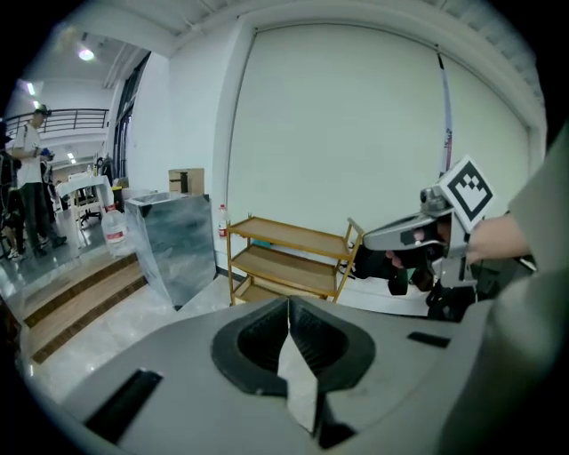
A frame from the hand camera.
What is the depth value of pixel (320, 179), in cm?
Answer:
Depth: 93.4 centimetres.
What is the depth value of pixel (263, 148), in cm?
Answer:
Depth: 95.6 centimetres.
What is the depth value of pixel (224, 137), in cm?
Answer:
Depth: 91.9 centimetres.
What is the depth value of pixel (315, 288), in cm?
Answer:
Depth: 65.8 centimetres.
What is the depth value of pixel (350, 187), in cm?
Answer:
Depth: 89.1 centimetres.
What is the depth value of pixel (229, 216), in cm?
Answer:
Depth: 120.9 centimetres.
